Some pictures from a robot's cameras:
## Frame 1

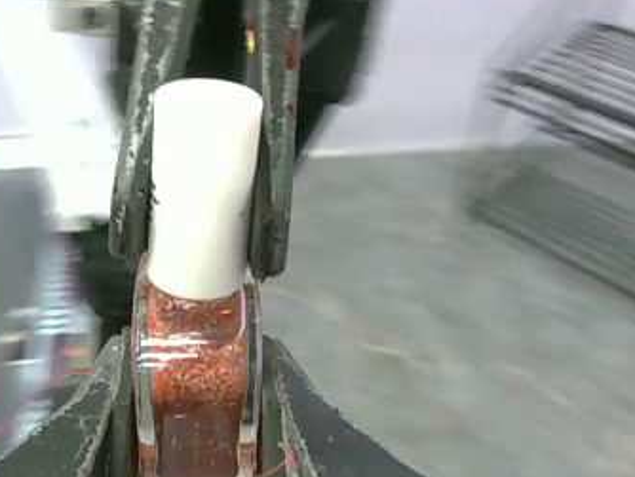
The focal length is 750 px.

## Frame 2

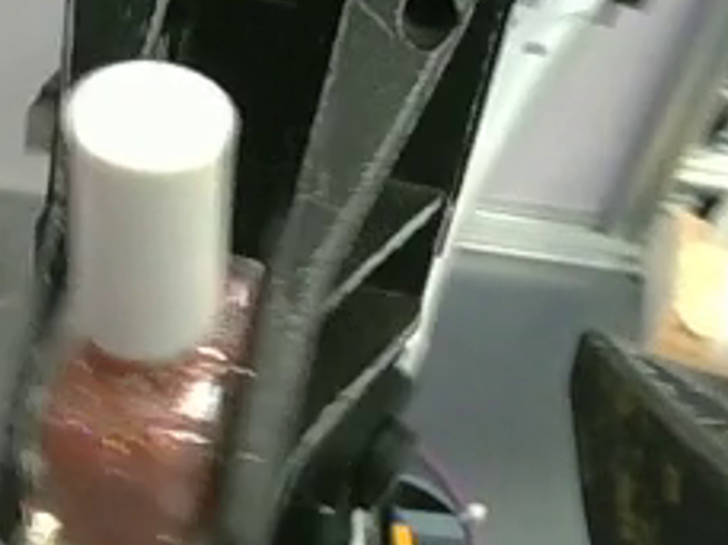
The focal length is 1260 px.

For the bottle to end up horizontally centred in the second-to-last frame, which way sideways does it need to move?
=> right
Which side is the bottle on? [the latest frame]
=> left
